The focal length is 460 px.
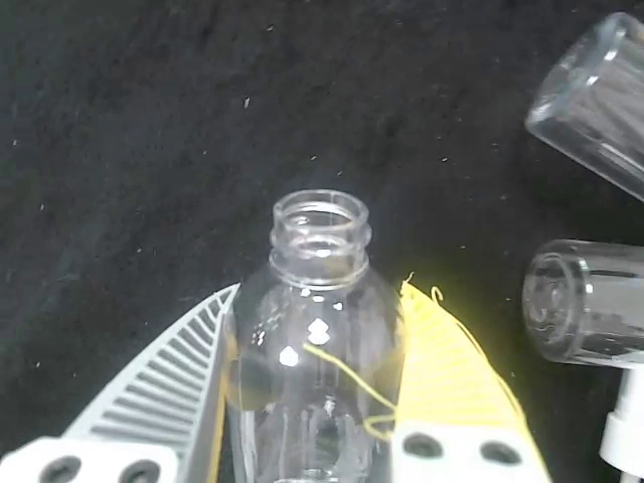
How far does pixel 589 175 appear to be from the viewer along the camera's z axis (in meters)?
0.172

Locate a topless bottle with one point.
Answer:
[317, 382]

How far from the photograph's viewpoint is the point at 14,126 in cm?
18.4

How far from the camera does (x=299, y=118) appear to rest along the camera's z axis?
0.177m

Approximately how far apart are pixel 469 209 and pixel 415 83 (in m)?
0.053

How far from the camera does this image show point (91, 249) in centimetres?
18.7

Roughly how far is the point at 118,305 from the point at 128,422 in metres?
0.115

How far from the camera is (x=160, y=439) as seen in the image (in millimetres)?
80

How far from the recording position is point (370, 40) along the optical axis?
6.83 inches

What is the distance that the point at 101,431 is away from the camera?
0.080 m

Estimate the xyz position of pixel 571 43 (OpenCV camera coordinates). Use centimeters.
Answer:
(9.6, -7.0, 16.8)

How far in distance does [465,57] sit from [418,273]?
0.273 ft

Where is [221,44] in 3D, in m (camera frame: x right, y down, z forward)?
(-0.034, -0.073, 0.177)

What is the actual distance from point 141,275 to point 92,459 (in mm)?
122

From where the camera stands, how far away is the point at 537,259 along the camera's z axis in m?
0.169
